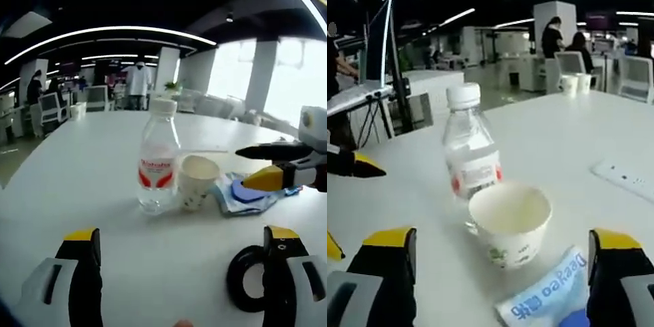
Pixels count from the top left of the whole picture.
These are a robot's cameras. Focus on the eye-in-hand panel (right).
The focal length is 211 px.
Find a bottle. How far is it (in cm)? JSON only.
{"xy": [469, 161], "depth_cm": 19.7}
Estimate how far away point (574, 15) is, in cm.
463.9
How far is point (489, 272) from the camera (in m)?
0.19
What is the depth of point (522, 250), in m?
0.16
